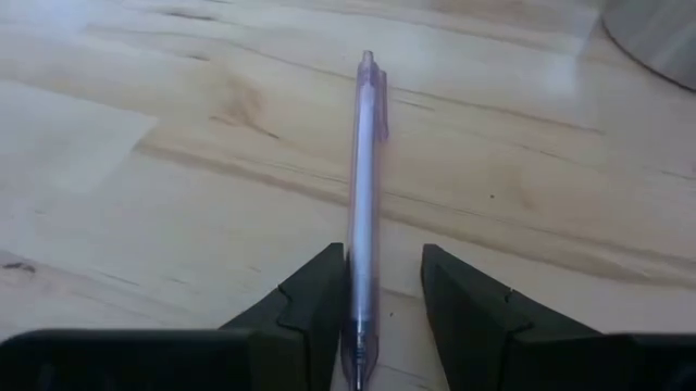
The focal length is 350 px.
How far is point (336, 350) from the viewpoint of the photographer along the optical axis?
0.089 meters

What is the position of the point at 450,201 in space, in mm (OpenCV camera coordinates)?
(32, 1, 111)

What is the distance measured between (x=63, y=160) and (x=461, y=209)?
0.131 meters

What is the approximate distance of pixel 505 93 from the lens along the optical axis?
14.0 centimetres

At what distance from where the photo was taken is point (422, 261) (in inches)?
4.06

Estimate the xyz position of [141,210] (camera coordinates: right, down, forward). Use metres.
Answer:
(-0.063, 0.004, 0.106)

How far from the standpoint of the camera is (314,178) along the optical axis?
0.114 meters

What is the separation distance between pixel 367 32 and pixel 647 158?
0.398 ft

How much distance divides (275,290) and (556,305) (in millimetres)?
74

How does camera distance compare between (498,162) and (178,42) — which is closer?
(498,162)

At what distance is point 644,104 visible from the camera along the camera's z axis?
139 mm

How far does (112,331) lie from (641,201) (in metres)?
0.142

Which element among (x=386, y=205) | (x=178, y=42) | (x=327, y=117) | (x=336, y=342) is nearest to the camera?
(x=336, y=342)

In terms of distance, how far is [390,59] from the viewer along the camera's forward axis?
0.150 meters

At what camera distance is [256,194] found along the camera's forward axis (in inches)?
4.36

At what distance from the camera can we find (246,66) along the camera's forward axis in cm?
14.5

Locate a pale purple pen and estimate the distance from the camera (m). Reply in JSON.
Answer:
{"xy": [361, 206], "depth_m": 0.108}

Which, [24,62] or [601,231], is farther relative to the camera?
[24,62]
